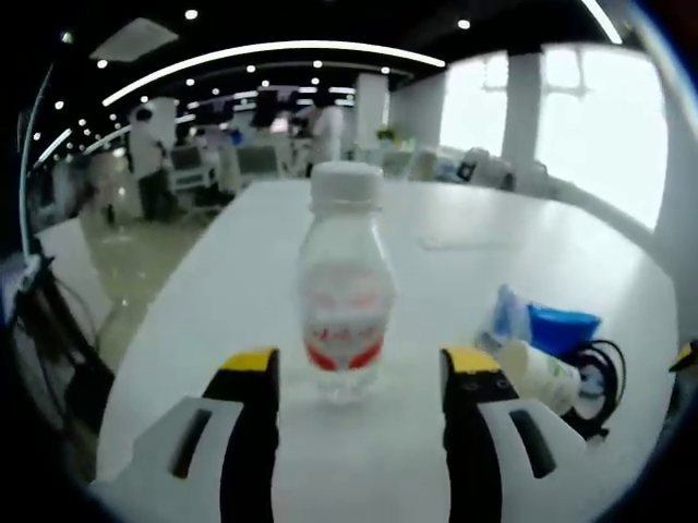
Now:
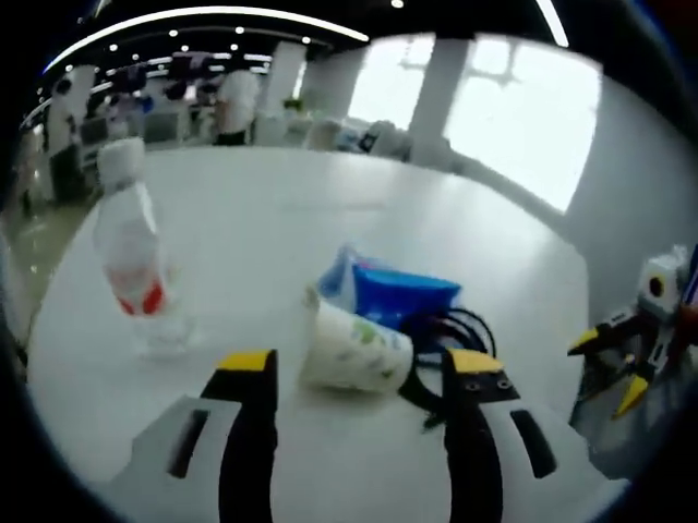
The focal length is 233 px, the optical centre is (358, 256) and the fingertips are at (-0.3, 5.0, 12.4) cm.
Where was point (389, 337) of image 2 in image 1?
[567, 369]
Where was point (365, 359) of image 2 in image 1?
[554, 389]
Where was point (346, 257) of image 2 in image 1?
[508, 297]
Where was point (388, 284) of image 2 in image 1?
[551, 321]
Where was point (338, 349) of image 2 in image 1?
[542, 382]
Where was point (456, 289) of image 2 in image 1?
[598, 322]
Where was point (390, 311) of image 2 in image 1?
[553, 345]
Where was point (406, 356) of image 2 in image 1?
[575, 386]
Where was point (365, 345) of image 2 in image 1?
[555, 378]
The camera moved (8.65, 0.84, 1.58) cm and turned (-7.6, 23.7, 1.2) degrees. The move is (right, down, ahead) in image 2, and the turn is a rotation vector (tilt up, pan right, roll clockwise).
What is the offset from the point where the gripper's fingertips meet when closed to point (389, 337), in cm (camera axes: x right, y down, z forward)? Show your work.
Match in image 1: (567, 369)
Lens distortion: too large to triangulate
Depth: about 16.8 cm
Right of the camera: about 2.4 cm
Down from the camera: about 6.1 cm
Offset = (right, down, depth) - fingertips = (2.4, 6.1, 16.8) - (-0.3, 5.0, 12.4) = (2.7, 1.1, 4.4) cm
Between the fingers? no
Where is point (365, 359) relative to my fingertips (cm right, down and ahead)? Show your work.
Match in image 1: (554, 389)
Lens distortion: too large to triangulate
Depth: about 14.6 cm
Right of the camera: about 0.5 cm
Down from the camera: about 6.9 cm
Offset = (right, down, depth) - fingertips = (0.5, 6.9, 14.6) - (-0.3, 5.0, 12.4) = (0.8, 1.9, 2.2) cm
Between the fingers? no
